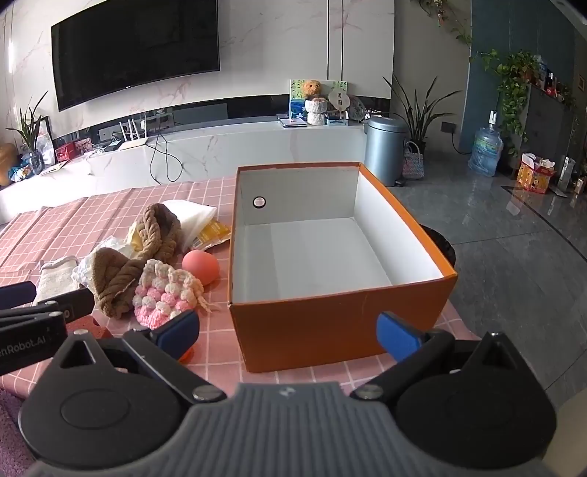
The spot at [368, 62] is at a depth of 5 feet.
For the spot at [108, 325] versus the orange box at [341, 320], closer to the camera is the orange box at [341, 320].
The spot at [440, 38] lies at roughly 5 feet from the camera.
A string stretched from the orange box at [341, 320] to the spot at [190, 95] would measure 6 feet.
